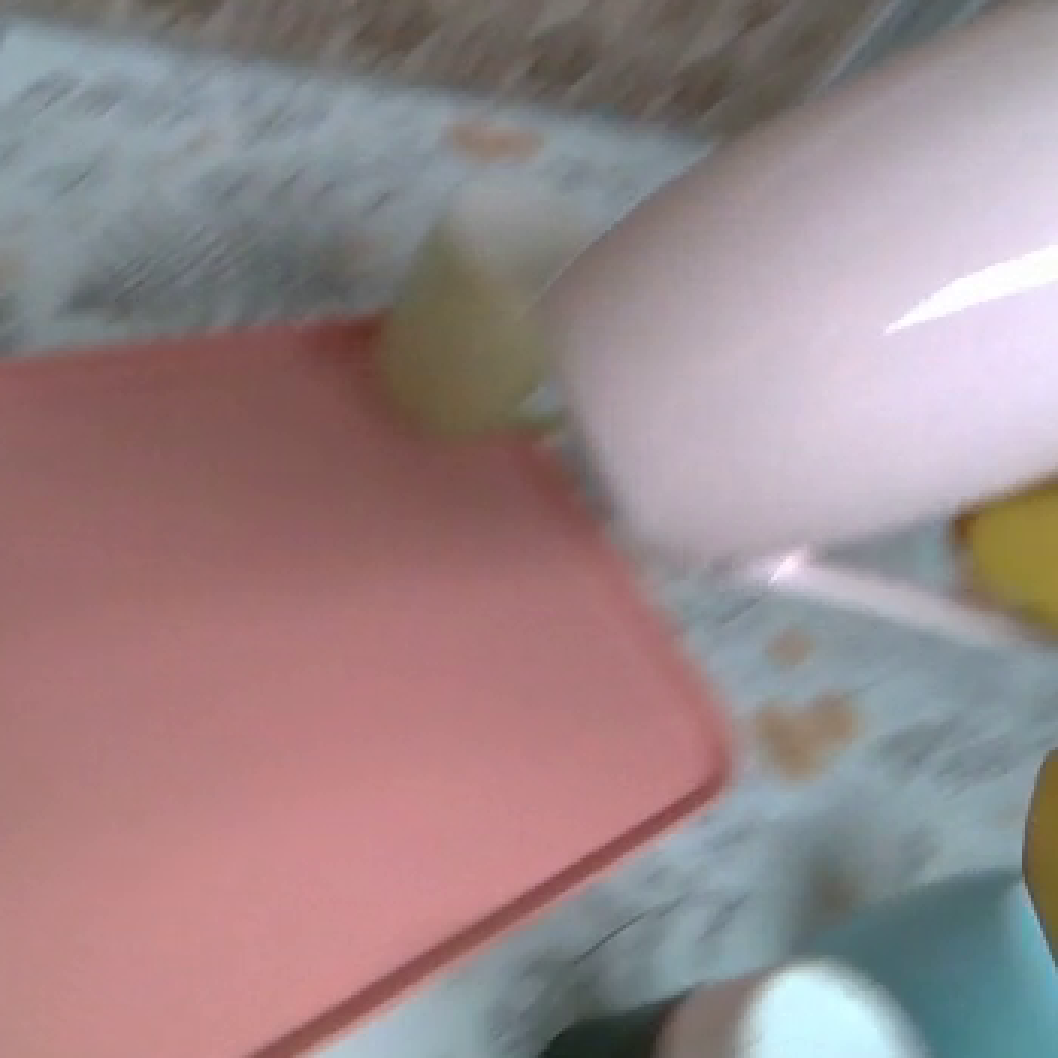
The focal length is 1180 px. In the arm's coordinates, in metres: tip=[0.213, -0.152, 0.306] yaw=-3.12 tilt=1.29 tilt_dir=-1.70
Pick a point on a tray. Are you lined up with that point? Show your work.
Tray: at (83, 681)
Where the gripper would land if lowered straight down: below the image
Error right in the image ~ 0.004 m
Error up in the image ~ 0.171 m
Image right, in the arm's axes = (cos(yaw), sin(yaw)) = (cos(-3.12), sin(-3.12)) = (-1.000, -0.022)
Image up, in the arm's axes = (-sin(yaw), cos(yaw)) = (0.022, -1.000)
Move = error right * image right + error up * image up = 0.004 * (-1.000, -0.022) + 0.171 * (0.022, -1.000) = (0.000, -0.171) m
Goal = tip + move = (0.213, -0.152) + (0.000, -0.171) = (0.213, -0.323) m
Length of the move = sqrt(0.000**2 + (-0.171)**2) = 0.171 m
Lined up (within 0.02 m)? 0.171 >= 0.02, so no
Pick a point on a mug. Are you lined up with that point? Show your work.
Mug: at (896, 318)
Where the gripper would land if lowered straight down: below the image
Error right in the image ~ 0.070 m
Error up in the image ~ 0.090 m
Image right, in the arm's axes = (cos(yaw), sin(yaw)) = (cos(-3.12), sin(-3.12)) = (-1.000, -0.022)
Image up, in the arm's axes = (-sin(yaw), cos(yaw)) = (0.022, -1.000)
Move = error right * image right + error up * image up = 0.070 * (-1.000, -0.022) + 0.090 * (0.022, -1.000) = (-0.068, -0.092) m
Goal = tip + move = (0.213, -0.152) + (-0.068, -0.092) = (0.145, -0.244) m
Length of the move = sqrt((-0.068)**2 + (-0.092)**2) = 0.114 m
Lined up (within 0.02 m)? 0.114 >= 0.02, so no
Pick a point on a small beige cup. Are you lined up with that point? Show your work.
Small beige cup: at (473, 318)
Where the gripper would land if lowered straight down: below the image
Error right in the image ~ 0.112 m
Error up in the image ~ 0.326 m
Image right, in the arm's axes = (cos(yaw), sin(yaw)) = (cos(-3.12), sin(-3.12)) = (-1.000, -0.022)
Image up, in the arm's axes = (-sin(yaw), cos(yaw)) = (0.022, -1.000)
Move = error right * image right + error up * image up = 0.112 * (-1.000, -0.022) + 0.326 * (0.022, -1.000) = (-0.105, -0.328) m
Goal = tip + move = (0.213, -0.152) + (-0.105, -0.328) = (0.108, -0.480) m
Length of the move = sqrt((-0.105)**2 + (-0.328)**2) = 0.344 m
Lined up (within 0.02 m)? 0.344 >= 0.02, so no
